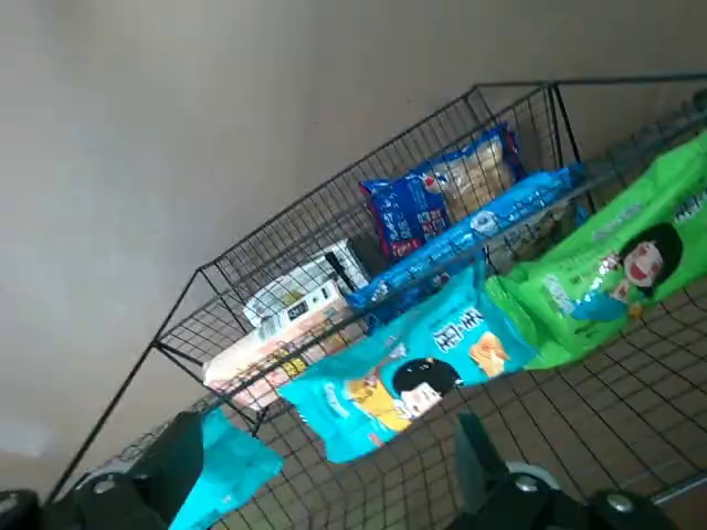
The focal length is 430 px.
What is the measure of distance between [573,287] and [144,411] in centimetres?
64.5

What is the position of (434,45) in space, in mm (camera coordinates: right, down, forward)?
(99, -274, 527)

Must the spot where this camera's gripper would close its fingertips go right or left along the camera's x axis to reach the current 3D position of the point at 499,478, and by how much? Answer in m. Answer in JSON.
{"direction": "right", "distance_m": 0.042}

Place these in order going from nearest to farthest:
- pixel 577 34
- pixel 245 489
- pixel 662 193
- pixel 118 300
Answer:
1. pixel 662 193
2. pixel 245 489
3. pixel 577 34
4. pixel 118 300

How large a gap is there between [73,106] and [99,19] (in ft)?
0.380

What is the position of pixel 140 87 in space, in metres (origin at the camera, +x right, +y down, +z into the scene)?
(-0.280, -0.234, 0.554)

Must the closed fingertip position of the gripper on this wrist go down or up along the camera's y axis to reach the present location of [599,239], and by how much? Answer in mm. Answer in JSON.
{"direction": "up", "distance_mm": 67}

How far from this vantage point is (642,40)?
1.689 ft

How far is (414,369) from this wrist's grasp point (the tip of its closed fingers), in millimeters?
49

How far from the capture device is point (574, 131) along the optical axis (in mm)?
536

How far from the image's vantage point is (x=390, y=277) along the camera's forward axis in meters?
0.383

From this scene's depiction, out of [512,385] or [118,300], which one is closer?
[512,385]

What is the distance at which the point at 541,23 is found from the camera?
0.516m

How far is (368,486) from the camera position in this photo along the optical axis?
0.581 meters

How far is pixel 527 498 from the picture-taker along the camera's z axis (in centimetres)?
9.0

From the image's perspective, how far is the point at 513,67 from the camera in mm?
528

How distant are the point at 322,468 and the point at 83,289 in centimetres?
43.2

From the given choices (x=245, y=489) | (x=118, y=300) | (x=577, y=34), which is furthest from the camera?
(x=118, y=300)

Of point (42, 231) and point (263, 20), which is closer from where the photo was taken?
point (263, 20)

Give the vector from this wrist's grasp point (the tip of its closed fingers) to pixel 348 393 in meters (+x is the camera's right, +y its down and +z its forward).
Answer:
(0.006, 0.004, 0.042)

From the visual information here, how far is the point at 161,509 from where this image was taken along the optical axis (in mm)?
108

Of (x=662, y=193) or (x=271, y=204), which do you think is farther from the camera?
(x=271, y=204)

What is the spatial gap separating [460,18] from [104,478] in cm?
58.1

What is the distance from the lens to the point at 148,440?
25.28 inches

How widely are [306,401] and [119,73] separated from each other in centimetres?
54.5

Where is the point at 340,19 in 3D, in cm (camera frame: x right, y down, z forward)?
(-1.7, -30.7, 52.5)

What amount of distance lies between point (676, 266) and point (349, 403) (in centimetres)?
15.6
